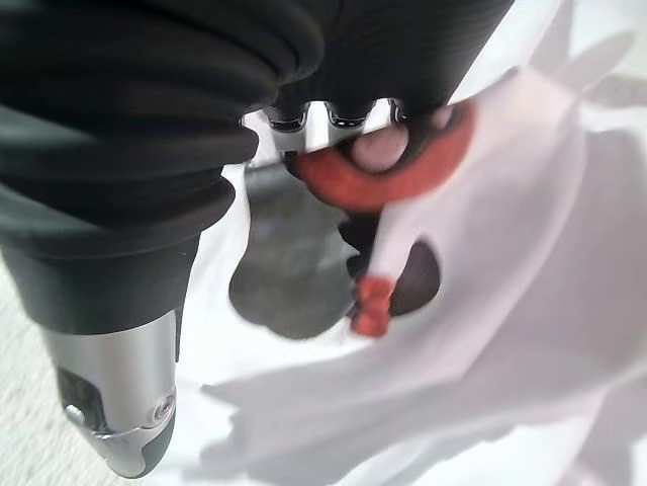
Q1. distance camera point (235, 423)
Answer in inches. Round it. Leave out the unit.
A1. 6

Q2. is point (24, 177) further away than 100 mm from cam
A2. nope

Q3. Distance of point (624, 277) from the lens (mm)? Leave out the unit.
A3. 126

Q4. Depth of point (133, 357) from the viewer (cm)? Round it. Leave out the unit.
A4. 7

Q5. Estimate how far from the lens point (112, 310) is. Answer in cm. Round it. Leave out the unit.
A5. 6

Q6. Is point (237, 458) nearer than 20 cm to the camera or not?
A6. yep

